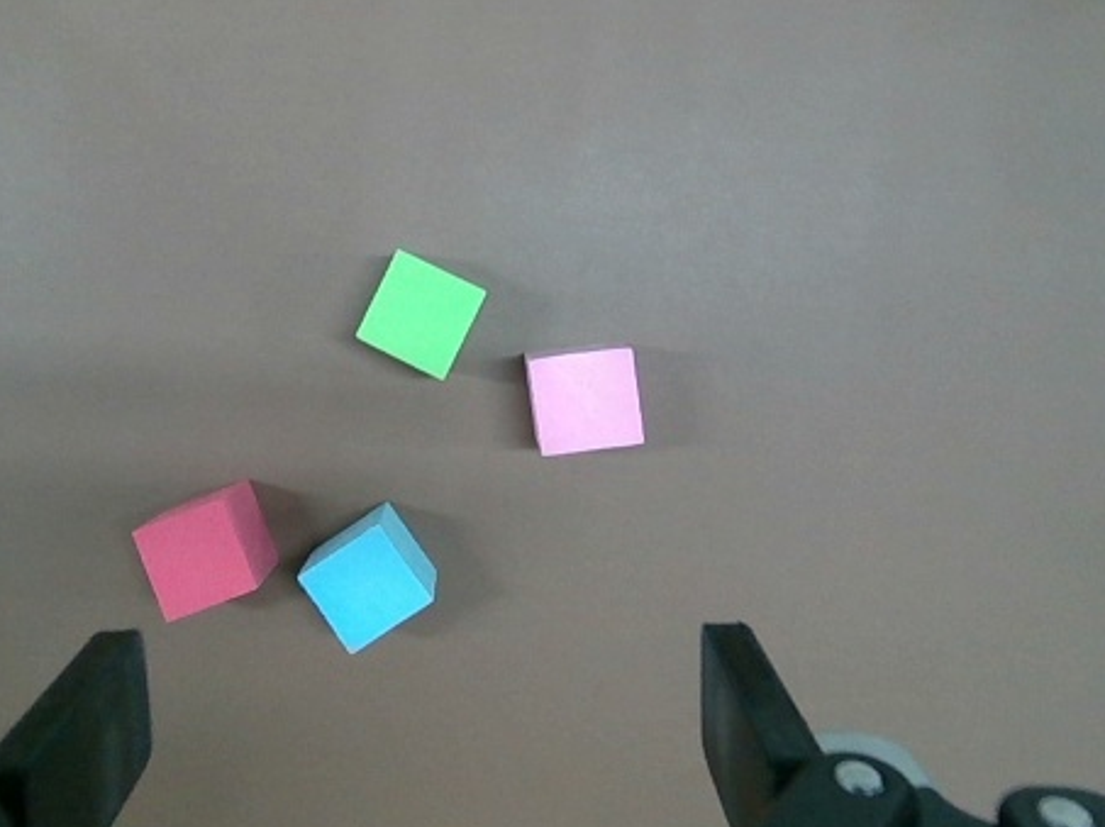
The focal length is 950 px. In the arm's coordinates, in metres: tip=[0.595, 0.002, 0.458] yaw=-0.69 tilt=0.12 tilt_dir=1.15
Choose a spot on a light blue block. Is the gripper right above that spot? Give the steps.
Light blue block: at (371, 574)
Where the gripper would land: (487, 384)
Gap right in the image ≈ -0.069 m
Gap up in the image ≈ -0.108 m
Image right, in the arm's axes = (cos(yaw), sin(yaw)) = (cos(-0.69), sin(-0.69)) = (0.771, -0.637)
Image up, in the arm's axes = (-sin(yaw), cos(yaw)) = (0.637, 0.771)
Move = gap right × image right + gap up × image up = -0.069 × (0.771, -0.637) + (-0.108) × (0.637, 0.771) = (-0.122, -0.039) m
New position = tip + move = (0.595, 0.002) + (-0.122, -0.039) = (0.473, -0.037) m
Distance to move = √((-0.122)² + (-0.039)²) = 0.128 m
Lined up (within 0.02 m)? 0.128 ≥ 0.02, so no
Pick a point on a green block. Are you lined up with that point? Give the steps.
Green block: at (420, 315)
Where the gripper would land: (487, 384)
Gap right in the image ≈ -0.037 m
Gap up in the image ≈ 0.047 m
Image right, in the arm's axes = (cos(yaw), sin(yaw)) = (cos(-0.69), sin(-0.69)) = (0.771, -0.637)
Image up, in the arm's axes = (-sin(yaw), cos(yaw)) = (0.637, 0.771)
Move = gap right × image right + gap up × image up = -0.037 × (0.771, -0.637) + 0.047 × (0.637, 0.771) = (0.001, 0.060) m
New position = tip + move = (0.595, 0.002) + (0.001, 0.060) = (0.596, 0.062) m
Distance to move = √(0.001² + 0.060²) = 0.060 m
Lined up (within 0.02 m)? 0.060 ≥ 0.02, so no
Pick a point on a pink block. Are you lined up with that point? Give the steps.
Pink block: at (208, 550)
Where the gripper would land: (487, 384)
Gap right in the image ≈ -0.168 m
Gap up in the image ≈ -0.093 m
Image right, in the arm's axes = (cos(yaw), sin(yaw)) = (cos(-0.69), sin(-0.69)) = (0.771, -0.637)
Image up, in the arm's axes = (-sin(yaw), cos(yaw)) = (0.637, 0.771)
Move = gap right × image right + gap up × image up = -0.168 × (0.771, -0.637) + (-0.093) × (0.637, 0.771) = (-0.189, 0.035) m
New position = tip + move = (0.595, 0.002) + (-0.189, 0.035) = (0.406, 0.037) m
Distance to move = √((-0.189)² + 0.035²) = 0.192 m
Lined up (within 0.02 m)? 0.192 ≥ 0.02, so no
